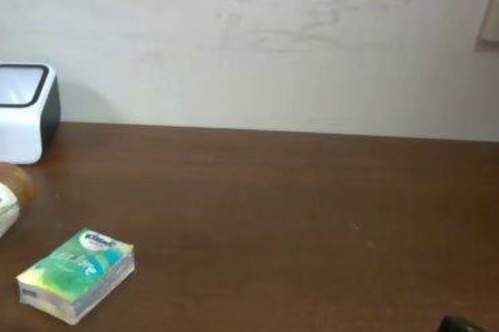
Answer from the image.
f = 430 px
[request] Someone says the green tissue pack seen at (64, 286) is nearer to the camera than the white barcode scanner. Are they right?
[reply] yes
[request] Would tapping the green tissue pack from the right move it closer to the middle of the image?
[reply] no
[request] If a waterline drawn on the image rose steadily from its bottom edge, which of the white barcode scanner or the green tissue pack would it reach first?
[reply] the green tissue pack
[request] If the gripper traveled in a straight line from the camera to each object, which trip would be shorter, the white barcode scanner or the green tissue pack?
[reply] the green tissue pack
[request] The white barcode scanner sits toward which compass direction, west or east, if this photo was taken with the camera level and looking south?
[reply] east
